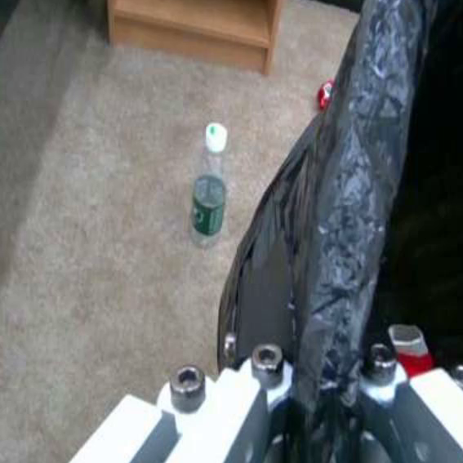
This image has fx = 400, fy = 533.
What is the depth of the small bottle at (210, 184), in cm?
65.8
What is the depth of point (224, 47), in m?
0.99
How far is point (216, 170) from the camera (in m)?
0.64
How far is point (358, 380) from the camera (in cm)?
9.2
